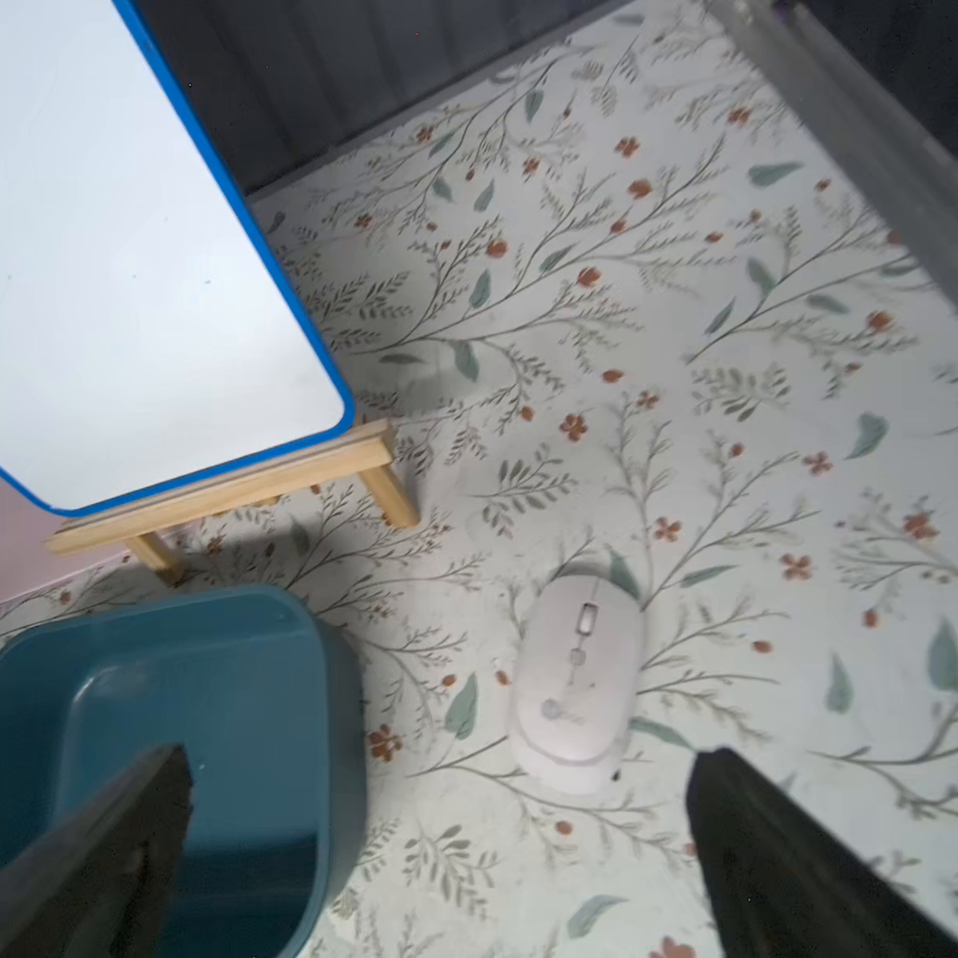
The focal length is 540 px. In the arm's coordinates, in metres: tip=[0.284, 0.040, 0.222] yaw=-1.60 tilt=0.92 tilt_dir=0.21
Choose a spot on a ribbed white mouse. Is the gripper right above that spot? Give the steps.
Ribbed white mouse: pixel (582, 647)
Spot straight below the gripper: (563, 746)
Gap right in the image ≈ 0.013 m
Gap up in the image ≈ 0.042 m
Image right, in the arm's axes = (cos(yaw), sin(yaw)) = (cos(-1.60), sin(-1.60)) = (-0.029, -1.000)
Image up, in the arm's axes = (-sin(yaw), cos(yaw)) = (1.000, -0.029)
Move = gap right · image right + gap up · image up = 0.013 · (-0.029, -1.000) + 0.042 · (1.000, -0.029) = (0.042, -0.014) m
New position = tip + move = (0.284, 0.040) + (0.042, -0.014) = (0.326, 0.026) m
Distance to move = √(0.042² + (-0.014)²) = 0.044 m
Lined up (within 0.02 m)? 0.044 ≥ 0.02, so no
